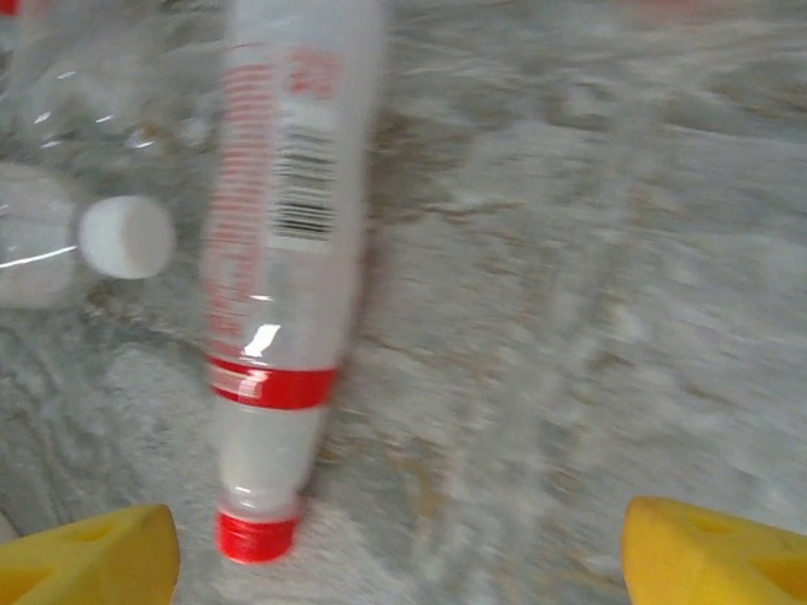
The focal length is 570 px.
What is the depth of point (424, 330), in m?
0.216
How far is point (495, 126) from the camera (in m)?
0.213
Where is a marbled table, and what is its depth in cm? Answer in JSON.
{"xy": [581, 330], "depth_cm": 19.8}
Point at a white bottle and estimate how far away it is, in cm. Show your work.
Position in the image: (283, 257)
Edge pixels: (202, 255), (362, 271)
Size in the image = sqrt((362 - 202)^2 + (271 - 255)^2) = 161 px
Real size: about 5.4 cm
Depth = focal length * real size / size in the image = 570 * 5.4 / 161 = 19.1 cm
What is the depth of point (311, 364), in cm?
19.1
